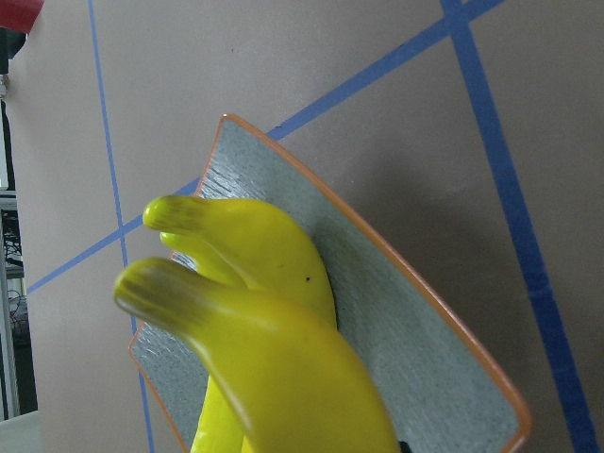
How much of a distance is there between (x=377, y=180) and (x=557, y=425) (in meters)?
0.15

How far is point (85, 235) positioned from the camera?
56.5cm

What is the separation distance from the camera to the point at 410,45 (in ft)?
0.78

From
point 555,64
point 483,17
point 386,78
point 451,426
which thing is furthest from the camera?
point 386,78

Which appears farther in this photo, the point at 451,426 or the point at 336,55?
the point at 336,55

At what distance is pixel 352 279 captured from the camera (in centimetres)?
21.1

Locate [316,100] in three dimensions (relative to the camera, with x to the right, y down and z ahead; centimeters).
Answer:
(0.9, -8.3, 28.4)

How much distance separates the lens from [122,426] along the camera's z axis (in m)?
0.50

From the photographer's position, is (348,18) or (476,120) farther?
(348,18)

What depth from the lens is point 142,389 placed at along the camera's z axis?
46.6cm

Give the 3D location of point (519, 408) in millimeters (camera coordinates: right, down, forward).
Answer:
(70, 58, 141)

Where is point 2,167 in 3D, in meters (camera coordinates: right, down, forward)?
(-0.912, -0.186, 1.328)

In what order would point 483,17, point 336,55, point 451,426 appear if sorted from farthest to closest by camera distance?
point 336,55
point 483,17
point 451,426

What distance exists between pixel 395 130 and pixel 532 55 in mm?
74

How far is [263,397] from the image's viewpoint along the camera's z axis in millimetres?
122

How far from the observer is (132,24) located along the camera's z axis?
0.46 meters

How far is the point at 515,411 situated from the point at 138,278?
12.7 centimetres

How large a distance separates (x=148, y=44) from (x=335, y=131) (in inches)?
10.59

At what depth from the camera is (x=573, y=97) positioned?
18.4 centimetres

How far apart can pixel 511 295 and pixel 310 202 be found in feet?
0.34

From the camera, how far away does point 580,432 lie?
0.604ft

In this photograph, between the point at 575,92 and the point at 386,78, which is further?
the point at 386,78

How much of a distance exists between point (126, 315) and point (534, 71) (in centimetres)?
44.8
